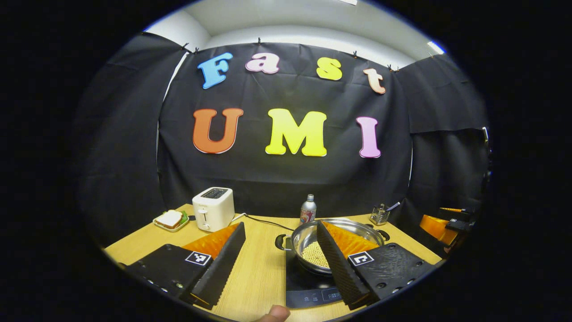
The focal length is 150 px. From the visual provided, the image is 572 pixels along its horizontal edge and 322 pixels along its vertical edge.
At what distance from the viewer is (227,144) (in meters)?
0.758

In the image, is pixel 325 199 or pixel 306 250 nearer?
pixel 306 250

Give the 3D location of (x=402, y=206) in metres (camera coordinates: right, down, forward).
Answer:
(0.775, 0.321, 0.666)

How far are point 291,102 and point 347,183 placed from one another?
2.115 ft

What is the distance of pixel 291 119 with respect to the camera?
0.781 metres

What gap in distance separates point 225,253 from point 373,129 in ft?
3.290

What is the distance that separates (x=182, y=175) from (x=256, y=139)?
525mm

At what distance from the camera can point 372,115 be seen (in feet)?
2.588

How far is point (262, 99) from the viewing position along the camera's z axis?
0.766 meters

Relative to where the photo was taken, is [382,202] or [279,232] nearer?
[279,232]

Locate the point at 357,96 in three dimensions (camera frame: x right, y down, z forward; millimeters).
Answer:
(494, -518, 789)

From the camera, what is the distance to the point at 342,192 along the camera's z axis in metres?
0.792

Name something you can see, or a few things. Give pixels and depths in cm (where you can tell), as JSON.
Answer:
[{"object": "small plate", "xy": [173, 228], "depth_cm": 36.4}, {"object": "induction cooktop", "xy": [308, 288]}, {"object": "pot", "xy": [312, 252], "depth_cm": 32.1}, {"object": "bottle", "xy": [307, 210], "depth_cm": 52.2}, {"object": "white toaster", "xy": [213, 208], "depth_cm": 44.4}]

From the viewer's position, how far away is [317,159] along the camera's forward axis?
2.622 feet

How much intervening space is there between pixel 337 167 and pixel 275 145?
1.276 feet

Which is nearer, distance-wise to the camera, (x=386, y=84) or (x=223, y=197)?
(x=223, y=197)

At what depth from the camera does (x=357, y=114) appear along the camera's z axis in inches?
31.43

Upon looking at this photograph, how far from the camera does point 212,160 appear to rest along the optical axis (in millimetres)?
751
